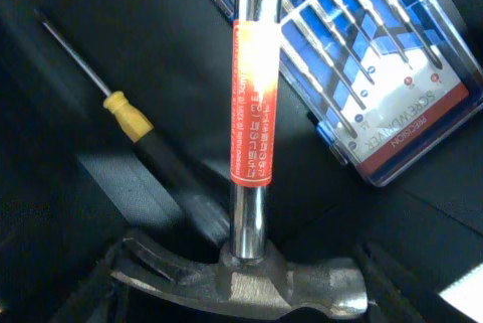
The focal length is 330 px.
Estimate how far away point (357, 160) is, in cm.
15.4
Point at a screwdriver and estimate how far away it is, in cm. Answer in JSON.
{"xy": [168, 163], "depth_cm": 14.6}
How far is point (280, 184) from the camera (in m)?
0.16
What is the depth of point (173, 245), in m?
0.16
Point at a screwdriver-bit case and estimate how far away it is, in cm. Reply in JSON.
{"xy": [385, 74], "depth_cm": 15.6}
